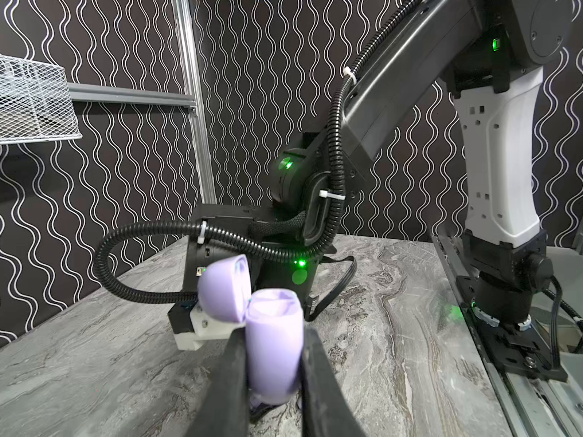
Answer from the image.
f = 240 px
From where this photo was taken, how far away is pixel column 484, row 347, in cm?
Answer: roughly 37.3 centimetres
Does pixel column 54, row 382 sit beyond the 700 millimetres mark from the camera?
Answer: no
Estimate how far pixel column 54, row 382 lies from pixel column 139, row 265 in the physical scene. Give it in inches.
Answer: roughly 12.1 inches
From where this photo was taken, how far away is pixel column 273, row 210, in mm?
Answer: roughly 233 millimetres
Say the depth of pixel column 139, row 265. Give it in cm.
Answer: roughly 61.8 centimetres
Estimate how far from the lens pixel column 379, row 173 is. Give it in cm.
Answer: roughly 68.9 centimetres
